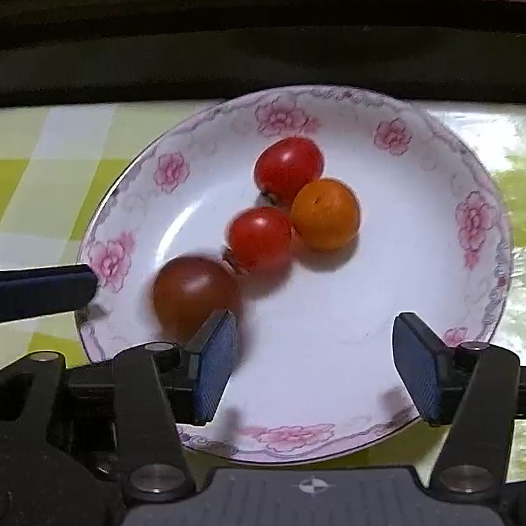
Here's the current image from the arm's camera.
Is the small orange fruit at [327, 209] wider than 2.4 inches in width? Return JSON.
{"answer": false}
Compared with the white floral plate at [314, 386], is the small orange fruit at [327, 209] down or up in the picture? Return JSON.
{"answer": "up"}
